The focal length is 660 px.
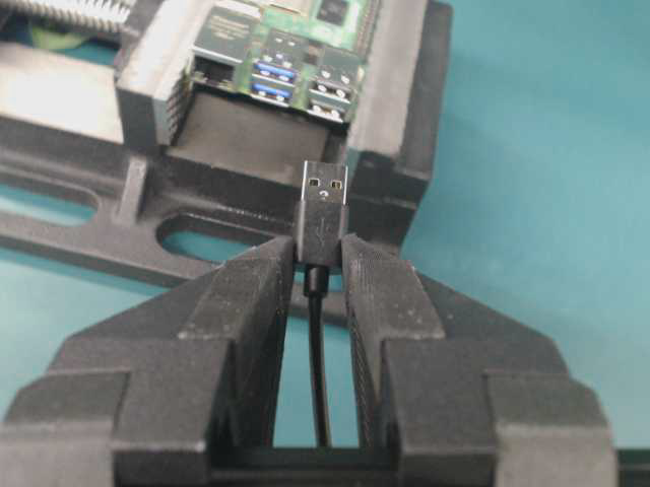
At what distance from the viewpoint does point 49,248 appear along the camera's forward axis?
0.218m

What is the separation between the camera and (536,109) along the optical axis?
31.0 cm

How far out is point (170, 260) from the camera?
0.222 meters

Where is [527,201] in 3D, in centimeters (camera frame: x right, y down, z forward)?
(8.8, -2.2, 28.0)

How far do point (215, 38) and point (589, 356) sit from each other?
175 millimetres

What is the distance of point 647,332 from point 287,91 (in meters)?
0.167

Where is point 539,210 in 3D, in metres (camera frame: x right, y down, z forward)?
(0.092, -0.018, 0.279)

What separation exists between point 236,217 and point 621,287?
156mm

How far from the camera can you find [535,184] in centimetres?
28.6

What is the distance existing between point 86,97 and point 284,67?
0.231 feet

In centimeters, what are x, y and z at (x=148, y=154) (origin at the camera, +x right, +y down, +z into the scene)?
(-5.7, -3.2, 21.7)

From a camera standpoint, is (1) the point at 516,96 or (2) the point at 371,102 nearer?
(2) the point at 371,102

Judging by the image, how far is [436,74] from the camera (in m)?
0.241

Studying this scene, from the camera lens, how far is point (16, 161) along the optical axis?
0.230 m

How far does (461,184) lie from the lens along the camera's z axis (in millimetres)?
279

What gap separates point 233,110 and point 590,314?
156mm

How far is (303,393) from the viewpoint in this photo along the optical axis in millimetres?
223

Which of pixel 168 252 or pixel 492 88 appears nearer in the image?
pixel 168 252

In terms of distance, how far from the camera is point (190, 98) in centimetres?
22.2

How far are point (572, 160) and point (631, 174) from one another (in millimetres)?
28
